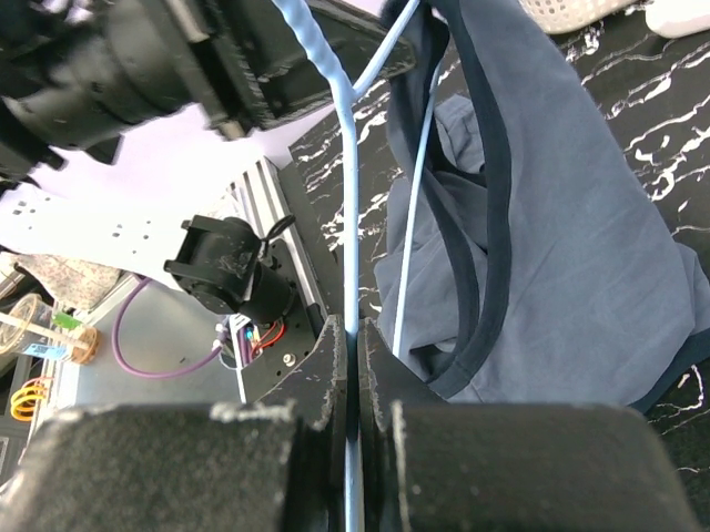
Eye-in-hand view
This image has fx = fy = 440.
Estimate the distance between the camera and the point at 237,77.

208 mm.

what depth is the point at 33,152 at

244 mm.

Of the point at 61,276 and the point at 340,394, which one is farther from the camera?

The point at 61,276.

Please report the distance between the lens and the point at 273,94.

221 mm.

